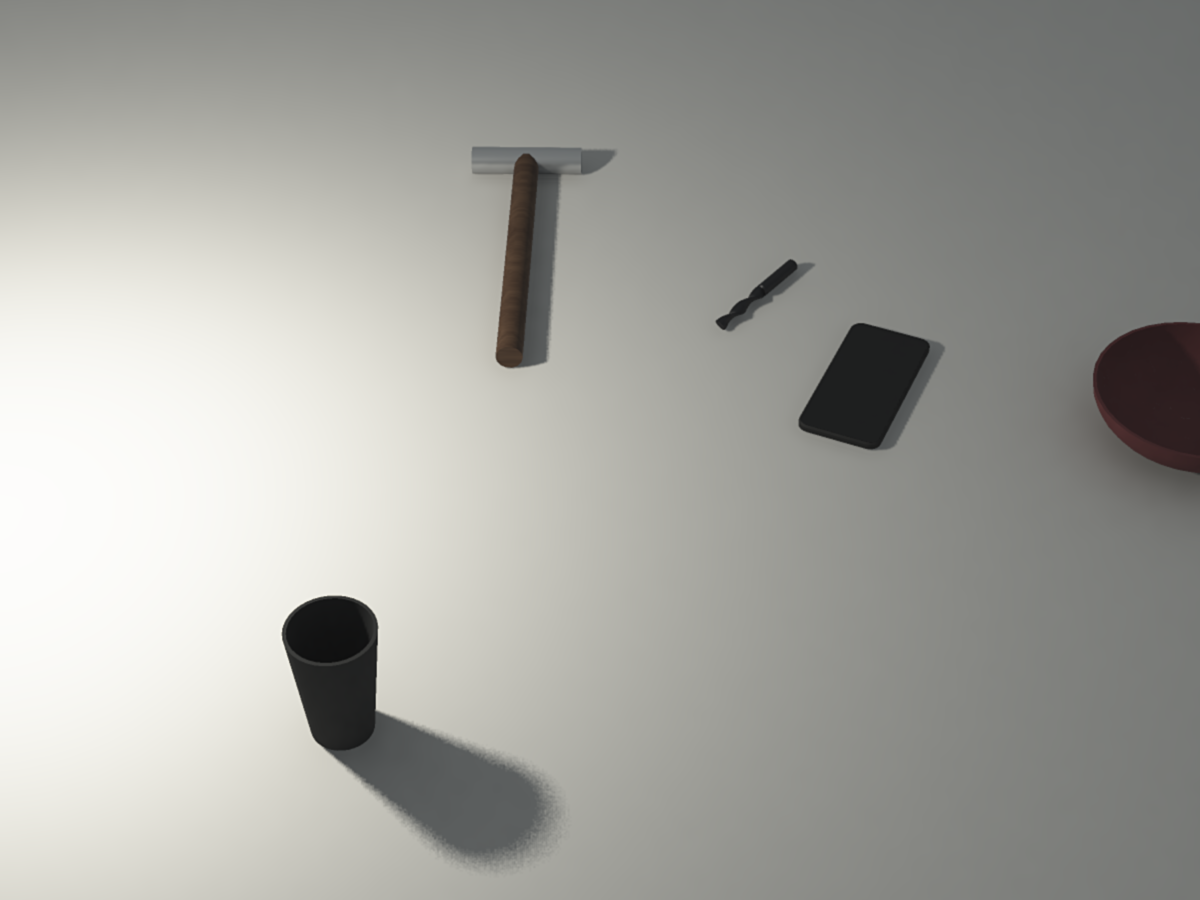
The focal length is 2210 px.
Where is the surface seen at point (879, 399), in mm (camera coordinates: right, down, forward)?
(248, -45, 1963)

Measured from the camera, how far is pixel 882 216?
7.140 feet

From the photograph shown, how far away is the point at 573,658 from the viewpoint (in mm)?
1750

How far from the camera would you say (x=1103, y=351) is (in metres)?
1.944

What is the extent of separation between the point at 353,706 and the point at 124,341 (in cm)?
55.7

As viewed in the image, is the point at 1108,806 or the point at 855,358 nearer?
the point at 1108,806

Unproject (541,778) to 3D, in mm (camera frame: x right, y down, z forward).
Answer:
(-44, 247, 1661)

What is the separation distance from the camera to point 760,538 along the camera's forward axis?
184.7cm

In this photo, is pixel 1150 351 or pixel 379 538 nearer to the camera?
pixel 379 538

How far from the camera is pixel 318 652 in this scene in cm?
167.8

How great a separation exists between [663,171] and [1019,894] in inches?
36.21

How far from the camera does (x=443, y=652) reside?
5.761 ft

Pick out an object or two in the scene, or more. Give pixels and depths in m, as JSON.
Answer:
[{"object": "hammer", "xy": [520, 230], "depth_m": 2.123}, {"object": "phone", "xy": [864, 386], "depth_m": 1.976}]

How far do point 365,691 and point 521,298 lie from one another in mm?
526

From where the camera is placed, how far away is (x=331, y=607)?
165.8 centimetres

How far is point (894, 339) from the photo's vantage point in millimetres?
2024

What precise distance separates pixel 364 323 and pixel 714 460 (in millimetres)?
372

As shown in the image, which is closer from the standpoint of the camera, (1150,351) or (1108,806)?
(1108,806)
